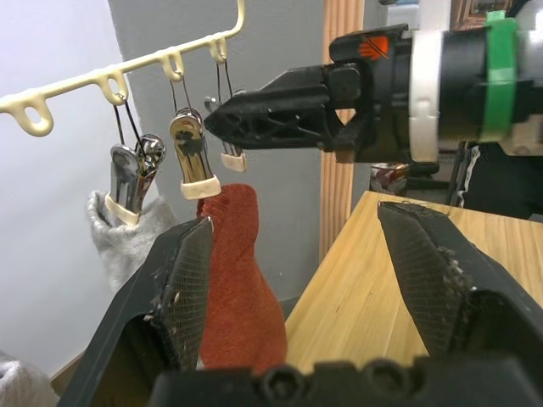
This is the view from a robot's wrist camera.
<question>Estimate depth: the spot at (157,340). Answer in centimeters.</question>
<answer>Close to 6.4cm.</answer>
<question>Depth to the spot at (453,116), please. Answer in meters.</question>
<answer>The camera is 0.133m from the spot at (453,116).</answer>
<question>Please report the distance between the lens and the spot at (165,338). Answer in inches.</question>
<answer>It's 2.5in away.</answer>
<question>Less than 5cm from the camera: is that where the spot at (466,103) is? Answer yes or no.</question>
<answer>no</answer>
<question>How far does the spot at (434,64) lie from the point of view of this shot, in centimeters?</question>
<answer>Maybe 12.8cm.</answer>
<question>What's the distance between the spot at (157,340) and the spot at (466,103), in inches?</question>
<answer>Straight line: 5.2in.</answer>
